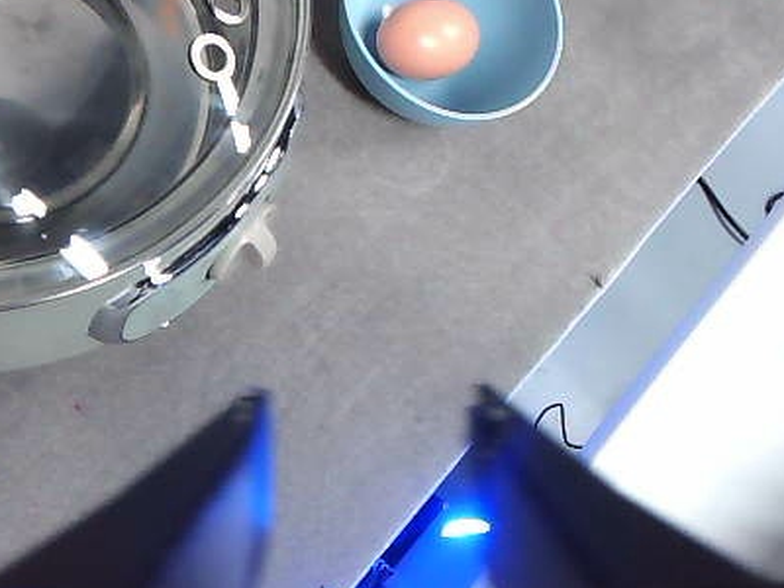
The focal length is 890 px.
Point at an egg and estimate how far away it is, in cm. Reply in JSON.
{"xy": [430, 34], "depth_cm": 45.4}
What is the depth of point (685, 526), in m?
0.466
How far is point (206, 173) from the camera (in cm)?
31.0
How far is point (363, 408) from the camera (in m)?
0.435
